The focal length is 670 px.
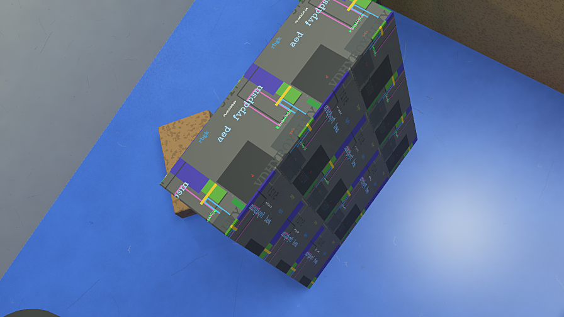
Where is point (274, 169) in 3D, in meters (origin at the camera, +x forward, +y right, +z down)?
(0.378, -0.004, 0.006)

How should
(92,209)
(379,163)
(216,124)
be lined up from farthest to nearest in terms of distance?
(92,209)
(379,163)
(216,124)

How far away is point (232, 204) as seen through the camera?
0.38 metres

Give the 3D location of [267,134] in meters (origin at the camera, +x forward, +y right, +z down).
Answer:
(0.385, -0.008, -0.014)

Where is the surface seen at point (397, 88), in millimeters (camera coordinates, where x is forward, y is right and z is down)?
(472, 82, -50)

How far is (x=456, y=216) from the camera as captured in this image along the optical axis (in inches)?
22.16

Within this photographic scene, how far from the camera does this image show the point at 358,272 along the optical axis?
22.39 inches

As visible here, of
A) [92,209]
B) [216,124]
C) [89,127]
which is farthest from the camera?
[89,127]

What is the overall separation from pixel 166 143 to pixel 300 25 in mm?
268

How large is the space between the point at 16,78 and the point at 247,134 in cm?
62.6

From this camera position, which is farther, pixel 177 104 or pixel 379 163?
pixel 177 104

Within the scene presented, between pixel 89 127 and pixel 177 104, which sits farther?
pixel 89 127

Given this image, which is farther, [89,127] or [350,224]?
[89,127]

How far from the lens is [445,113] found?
1.948 feet

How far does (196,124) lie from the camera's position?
0.63 meters

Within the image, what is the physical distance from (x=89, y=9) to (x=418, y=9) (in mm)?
540

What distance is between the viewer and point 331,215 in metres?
0.51

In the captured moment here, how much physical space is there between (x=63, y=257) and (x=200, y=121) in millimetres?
188

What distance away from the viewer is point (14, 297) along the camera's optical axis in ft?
2.12

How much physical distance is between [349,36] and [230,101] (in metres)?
0.08

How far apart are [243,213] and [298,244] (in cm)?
11.7

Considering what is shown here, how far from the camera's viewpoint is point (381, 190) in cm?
58.5

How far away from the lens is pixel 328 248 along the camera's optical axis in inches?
21.70
